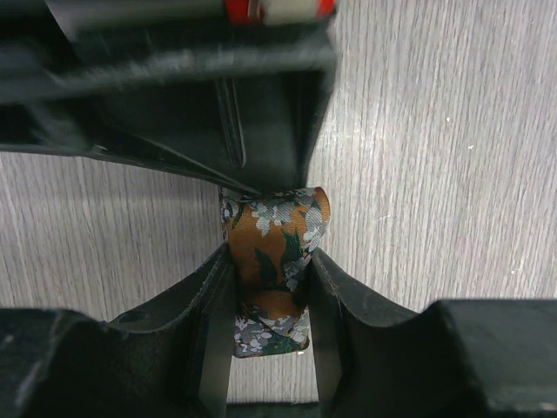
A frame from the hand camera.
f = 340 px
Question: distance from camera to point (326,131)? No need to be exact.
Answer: 6 inches.

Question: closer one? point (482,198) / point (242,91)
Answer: Point (242,91).

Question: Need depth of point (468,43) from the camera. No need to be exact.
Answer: 6 inches.

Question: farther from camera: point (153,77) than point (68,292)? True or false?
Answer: False.

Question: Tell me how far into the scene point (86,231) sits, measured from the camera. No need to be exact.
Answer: 7 inches.

